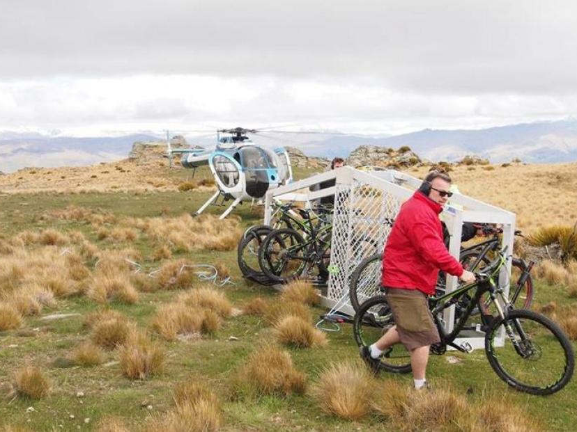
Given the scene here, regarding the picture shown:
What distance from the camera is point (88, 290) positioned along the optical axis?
34.4ft

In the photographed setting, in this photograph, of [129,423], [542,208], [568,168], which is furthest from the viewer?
[568,168]

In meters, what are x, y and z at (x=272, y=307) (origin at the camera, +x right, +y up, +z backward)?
(-0.23, -1.33, -9.14)

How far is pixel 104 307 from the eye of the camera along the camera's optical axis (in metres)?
9.10

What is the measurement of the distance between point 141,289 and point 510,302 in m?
6.71

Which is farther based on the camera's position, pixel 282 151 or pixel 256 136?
pixel 256 136

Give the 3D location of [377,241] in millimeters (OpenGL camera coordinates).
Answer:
(1244, -361, -8745)

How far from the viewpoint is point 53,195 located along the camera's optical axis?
32.3m

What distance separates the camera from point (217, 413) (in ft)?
17.0

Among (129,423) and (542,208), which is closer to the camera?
(129,423)

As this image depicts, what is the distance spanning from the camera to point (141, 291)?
36.1 ft

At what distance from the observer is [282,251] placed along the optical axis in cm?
1067

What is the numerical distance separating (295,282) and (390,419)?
16.3 feet

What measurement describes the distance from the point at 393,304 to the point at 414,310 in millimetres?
204

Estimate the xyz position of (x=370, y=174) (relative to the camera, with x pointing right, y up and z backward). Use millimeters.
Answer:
(1185, 605, -9043)

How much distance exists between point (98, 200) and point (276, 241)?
68.6 feet

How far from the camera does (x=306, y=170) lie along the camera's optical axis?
52732mm

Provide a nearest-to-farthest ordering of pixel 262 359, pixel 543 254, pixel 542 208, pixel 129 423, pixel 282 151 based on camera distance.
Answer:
pixel 129 423 < pixel 262 359 < pixel 543 254 < pixel 282 151 < pixel 542 208

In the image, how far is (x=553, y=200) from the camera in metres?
29.2

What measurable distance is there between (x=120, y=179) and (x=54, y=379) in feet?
138

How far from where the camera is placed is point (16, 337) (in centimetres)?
809

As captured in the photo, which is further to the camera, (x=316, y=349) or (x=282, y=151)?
(x=282, y=151)

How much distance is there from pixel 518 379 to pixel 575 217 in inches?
780
